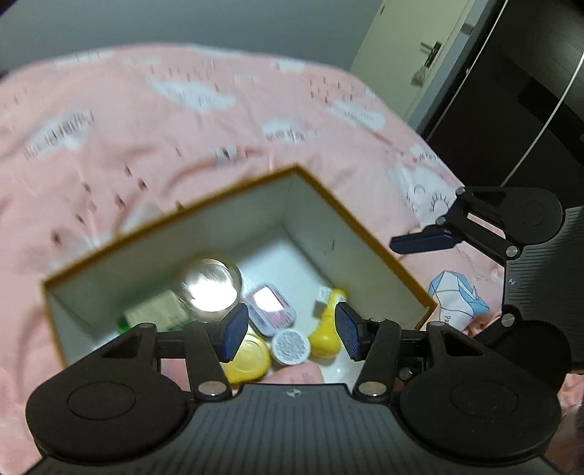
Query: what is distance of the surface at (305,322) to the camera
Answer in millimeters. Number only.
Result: 312
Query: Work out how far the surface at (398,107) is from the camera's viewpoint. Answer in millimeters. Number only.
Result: 1929
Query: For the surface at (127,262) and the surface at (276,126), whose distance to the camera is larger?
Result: surface at (276,126)
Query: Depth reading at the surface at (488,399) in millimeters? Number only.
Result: 45
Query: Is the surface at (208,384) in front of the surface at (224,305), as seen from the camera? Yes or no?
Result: Yes.
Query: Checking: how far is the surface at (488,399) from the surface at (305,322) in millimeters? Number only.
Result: 275
